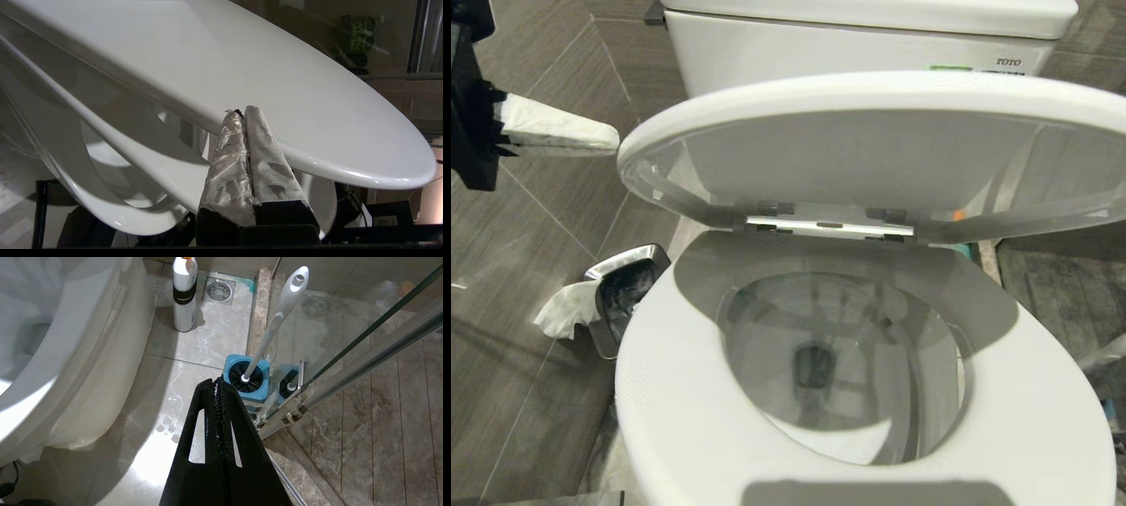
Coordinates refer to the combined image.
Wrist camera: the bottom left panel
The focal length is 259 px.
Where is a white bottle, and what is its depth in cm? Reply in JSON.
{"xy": [184, 294], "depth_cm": 64.8}
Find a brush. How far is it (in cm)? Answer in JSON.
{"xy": [276, 316], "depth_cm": 38.0}
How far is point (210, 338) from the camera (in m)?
0.80
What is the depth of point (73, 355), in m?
0.33
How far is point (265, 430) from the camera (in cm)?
55.2
